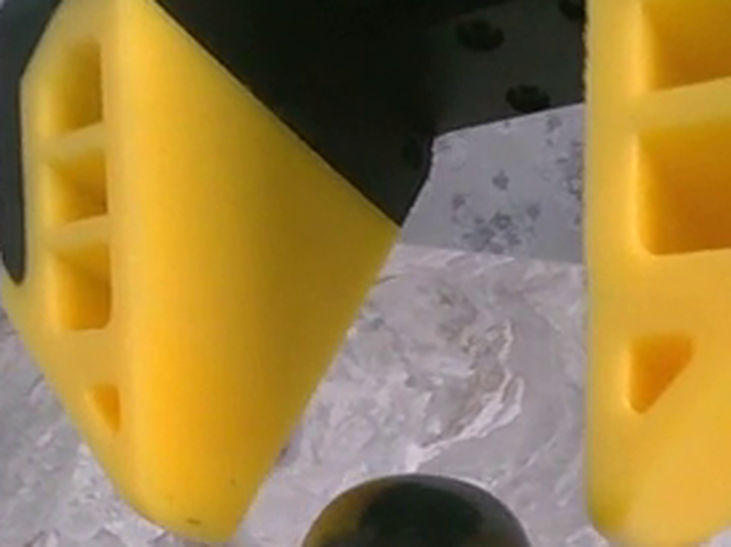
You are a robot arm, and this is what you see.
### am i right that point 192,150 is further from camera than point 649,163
Yes

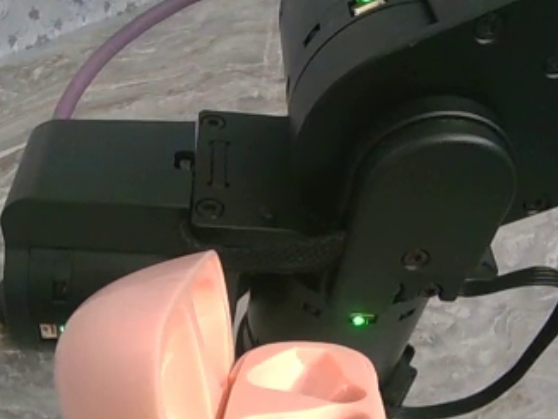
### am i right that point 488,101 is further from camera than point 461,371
No

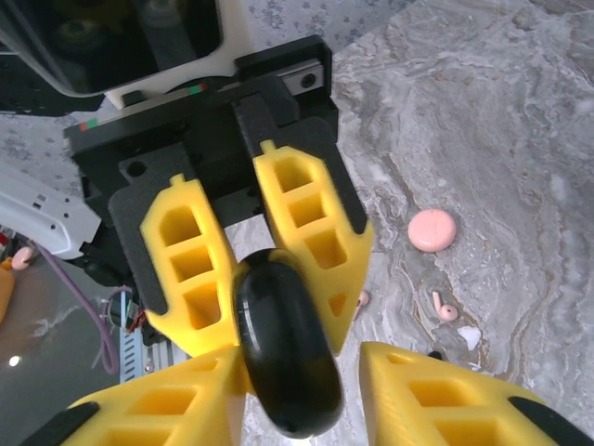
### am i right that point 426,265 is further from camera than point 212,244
Yes

